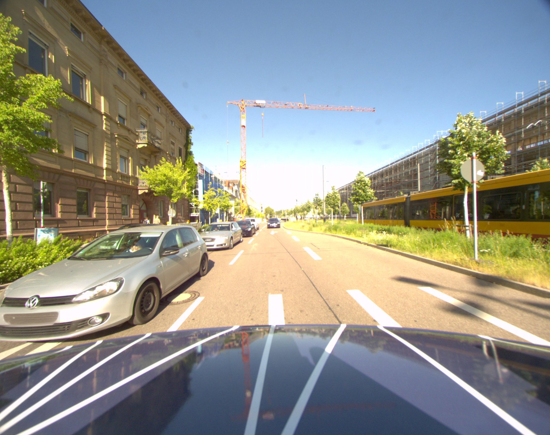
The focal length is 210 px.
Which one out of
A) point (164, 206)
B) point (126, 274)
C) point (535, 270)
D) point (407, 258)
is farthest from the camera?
point (164, 206)

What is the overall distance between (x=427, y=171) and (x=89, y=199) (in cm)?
7259

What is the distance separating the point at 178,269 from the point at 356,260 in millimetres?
6118

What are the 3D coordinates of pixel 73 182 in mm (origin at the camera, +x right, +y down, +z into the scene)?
(-12238, -2121, 12565)

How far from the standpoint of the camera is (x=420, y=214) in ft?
52.1

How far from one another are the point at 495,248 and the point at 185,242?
8.93m

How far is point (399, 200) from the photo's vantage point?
18947 millimetres

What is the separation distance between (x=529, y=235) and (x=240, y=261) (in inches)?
478

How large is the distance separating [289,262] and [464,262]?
5324 millimetres

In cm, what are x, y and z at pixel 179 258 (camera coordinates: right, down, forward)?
(-208, 89, 450)

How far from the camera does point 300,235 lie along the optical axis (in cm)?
1848

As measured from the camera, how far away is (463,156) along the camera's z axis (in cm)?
784

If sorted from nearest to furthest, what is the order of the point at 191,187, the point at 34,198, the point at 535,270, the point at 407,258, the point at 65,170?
the point at 535,270
the point at 407,258
the point at 34,198
the point at 65,170
the point at 191,187

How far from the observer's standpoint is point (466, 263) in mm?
5800

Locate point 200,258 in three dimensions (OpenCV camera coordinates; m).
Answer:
(-1.98, 1.08, 5.50)

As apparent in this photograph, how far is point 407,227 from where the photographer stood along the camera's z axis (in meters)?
17.6

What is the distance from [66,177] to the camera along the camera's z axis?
477 inches

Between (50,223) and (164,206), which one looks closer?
(50,223)

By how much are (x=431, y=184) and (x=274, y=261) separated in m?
66.7

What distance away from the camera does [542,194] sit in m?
8.42

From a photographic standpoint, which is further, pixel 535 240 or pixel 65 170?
pixel 65 170

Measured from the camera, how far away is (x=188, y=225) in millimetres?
24083

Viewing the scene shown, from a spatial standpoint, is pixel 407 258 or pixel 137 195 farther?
pixel 137 195
